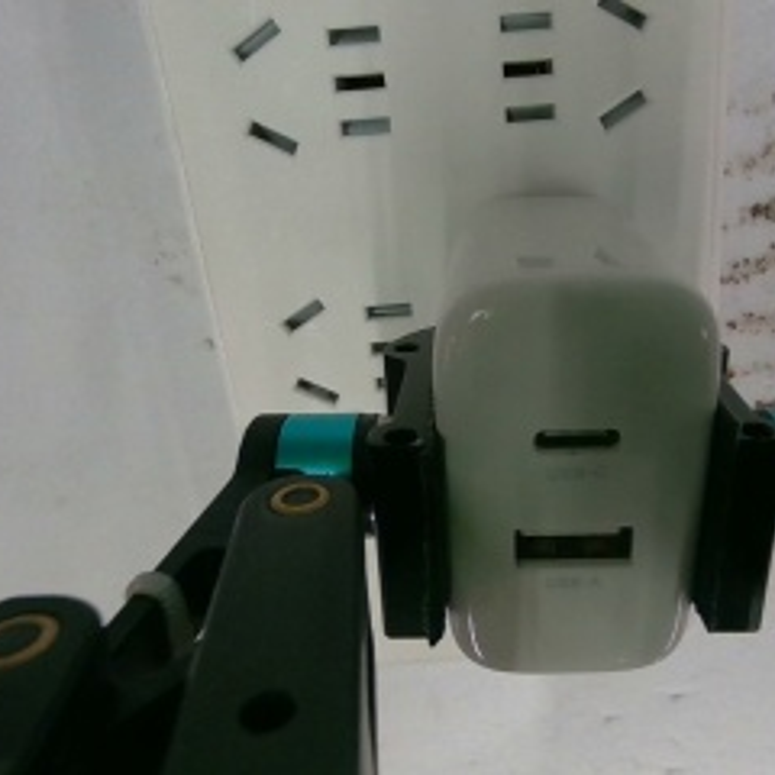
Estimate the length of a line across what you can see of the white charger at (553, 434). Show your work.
Physical size ≈ 3.2 cm
Edge pixels: (440, 434), (708, 434)
Size in the image = 708 − 440 = 268 px
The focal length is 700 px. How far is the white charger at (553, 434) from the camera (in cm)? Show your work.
Depth = focal length × physical size ÷ size in the image = 700 × 3.2 ÷ 268 = 8.4 cm
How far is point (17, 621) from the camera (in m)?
0.059
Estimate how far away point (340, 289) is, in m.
0.114
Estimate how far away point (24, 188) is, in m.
0.135
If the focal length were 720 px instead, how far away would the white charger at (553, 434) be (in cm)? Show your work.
Depth = focal length × physical size ÷ size in the image = 720 × 3.2 ÷ 268 = 8.6 cm
